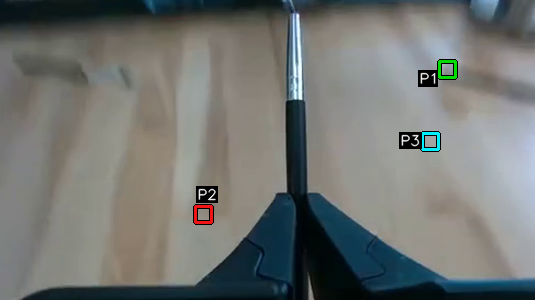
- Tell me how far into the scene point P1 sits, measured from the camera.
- 0.362 meters.
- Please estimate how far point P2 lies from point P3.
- 0.196 meters.
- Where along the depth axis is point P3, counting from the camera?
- 0.296 meters.
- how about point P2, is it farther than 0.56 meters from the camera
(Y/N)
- N.
